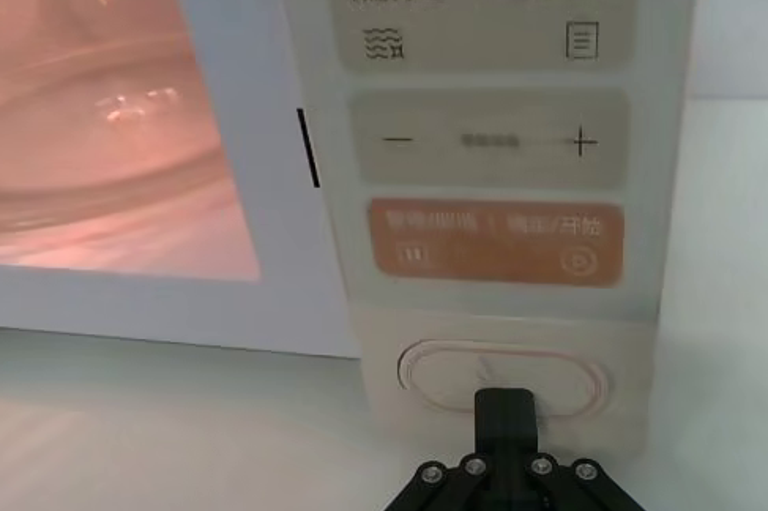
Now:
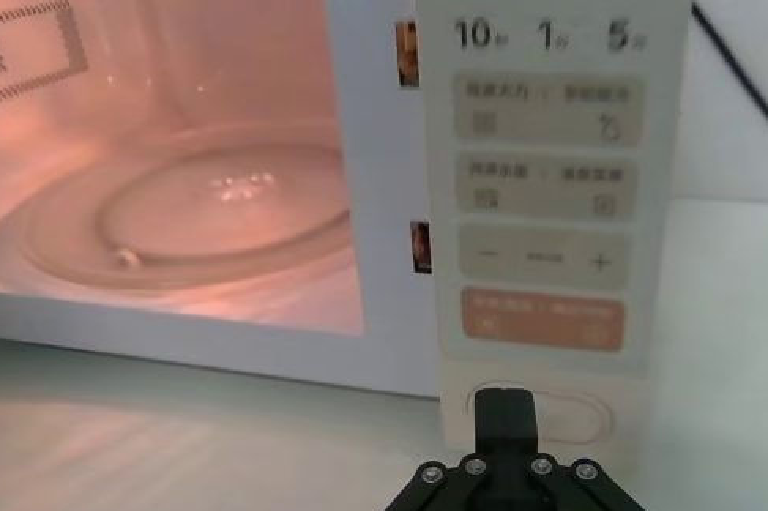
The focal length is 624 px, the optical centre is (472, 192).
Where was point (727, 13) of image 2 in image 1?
out of view
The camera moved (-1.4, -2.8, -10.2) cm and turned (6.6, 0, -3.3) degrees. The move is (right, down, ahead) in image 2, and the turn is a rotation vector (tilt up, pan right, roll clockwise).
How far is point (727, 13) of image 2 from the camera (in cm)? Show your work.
In image 1: out of view, so can't triangulate
Depth by eye: about 34.7 cm
